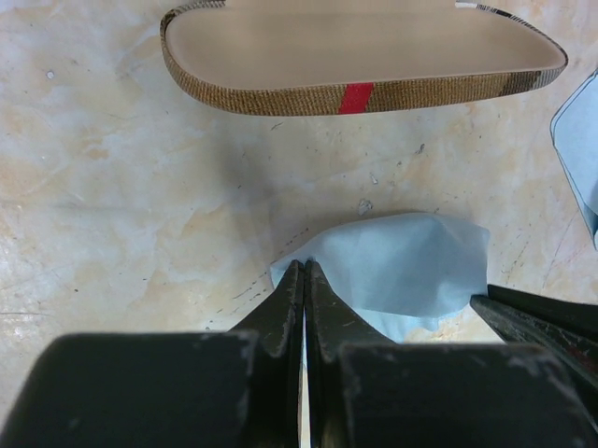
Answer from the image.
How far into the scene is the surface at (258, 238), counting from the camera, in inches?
6.7 in

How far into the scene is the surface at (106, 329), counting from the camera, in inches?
6.1 in

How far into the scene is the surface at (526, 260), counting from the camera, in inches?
9.8 in

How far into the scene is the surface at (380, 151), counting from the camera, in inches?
7.2 in

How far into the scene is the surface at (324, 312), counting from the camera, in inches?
3.6 in

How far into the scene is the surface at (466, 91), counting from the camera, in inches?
5.1 in

